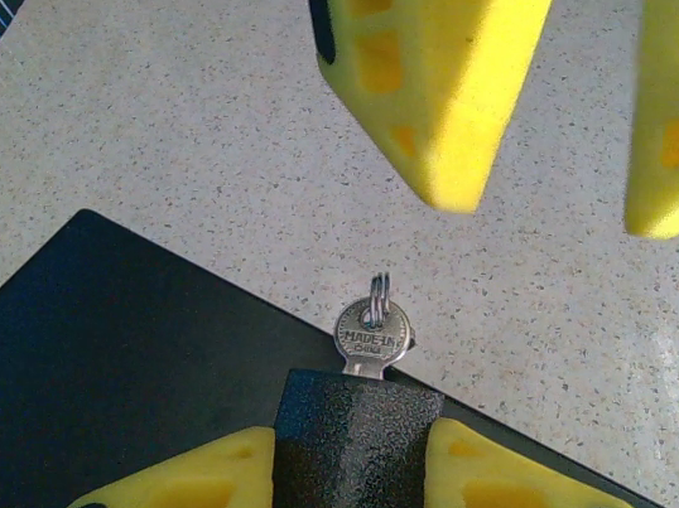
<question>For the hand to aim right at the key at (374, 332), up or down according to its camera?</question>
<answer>Up.</answer>
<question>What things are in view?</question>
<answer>A silver key with small metal rings, a textured black block, a flat black sheet or board, and yellow gripper fingers.</answer>
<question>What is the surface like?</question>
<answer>Pale and speckled, with a black sheet or board on it</answer>
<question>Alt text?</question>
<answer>Yellow gripper fingers holding a black block with a key</answer>
